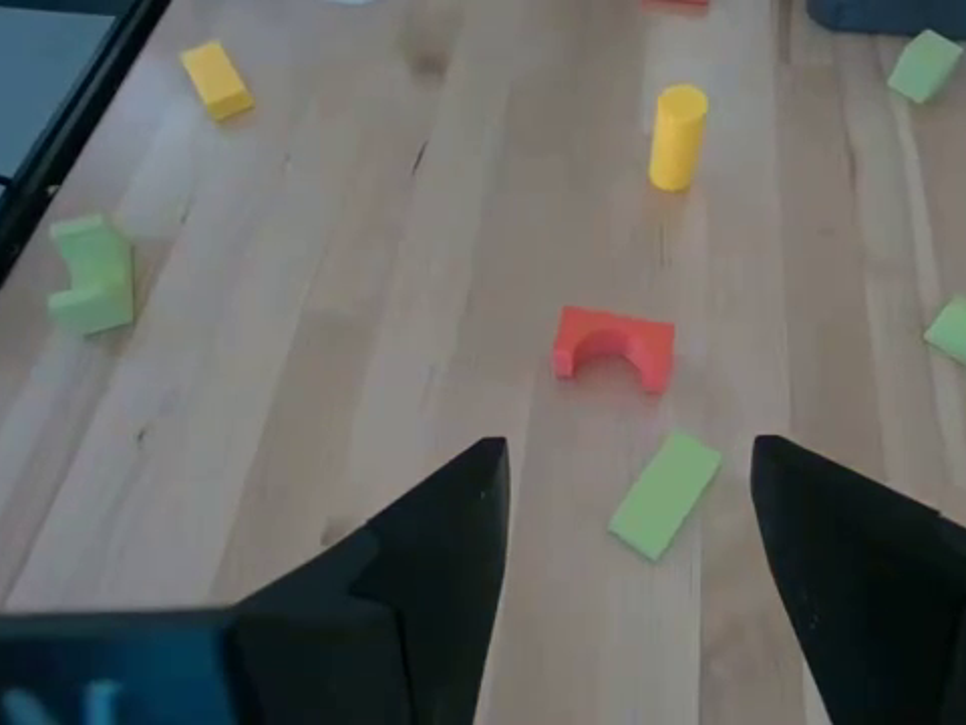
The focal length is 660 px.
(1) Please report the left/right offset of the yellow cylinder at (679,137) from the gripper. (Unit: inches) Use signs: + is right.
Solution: +2
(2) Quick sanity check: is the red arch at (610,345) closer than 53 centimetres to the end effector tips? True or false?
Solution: True.
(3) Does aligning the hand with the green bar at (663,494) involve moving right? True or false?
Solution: True.
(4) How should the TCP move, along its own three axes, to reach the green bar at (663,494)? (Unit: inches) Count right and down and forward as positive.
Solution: (+1, +5, +7)
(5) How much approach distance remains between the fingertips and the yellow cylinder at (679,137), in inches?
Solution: 12
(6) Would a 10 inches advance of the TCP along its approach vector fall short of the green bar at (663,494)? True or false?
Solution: False.
